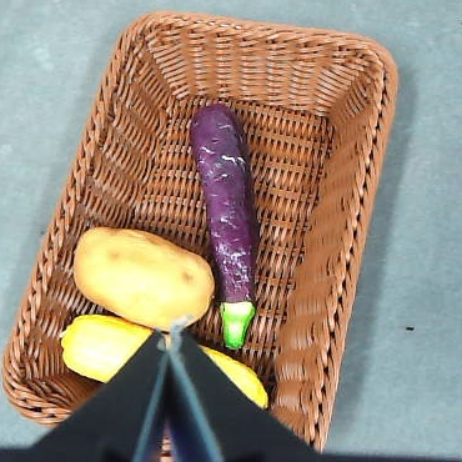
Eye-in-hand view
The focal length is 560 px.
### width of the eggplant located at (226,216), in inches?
about 1.3 in

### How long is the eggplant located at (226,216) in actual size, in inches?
about 6.1 in

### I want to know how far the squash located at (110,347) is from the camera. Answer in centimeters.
about 34.8 cm

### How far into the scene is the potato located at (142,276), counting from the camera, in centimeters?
about 34.2 cm

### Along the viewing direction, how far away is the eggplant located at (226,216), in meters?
about 0.371 m

